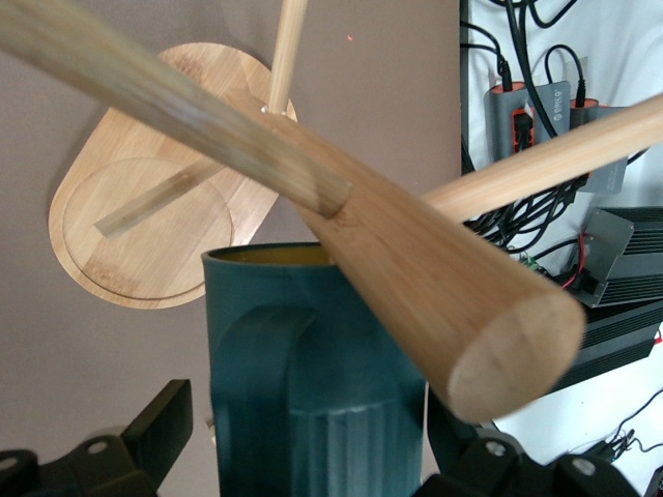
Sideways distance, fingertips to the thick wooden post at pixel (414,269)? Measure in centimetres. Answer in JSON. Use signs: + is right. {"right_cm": 2.4}
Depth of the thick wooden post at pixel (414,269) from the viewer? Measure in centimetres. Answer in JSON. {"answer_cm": 6.7}
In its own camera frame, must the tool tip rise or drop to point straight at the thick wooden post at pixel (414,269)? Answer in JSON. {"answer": "up"}
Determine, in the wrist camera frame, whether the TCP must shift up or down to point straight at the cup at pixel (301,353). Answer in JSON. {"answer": "up"}
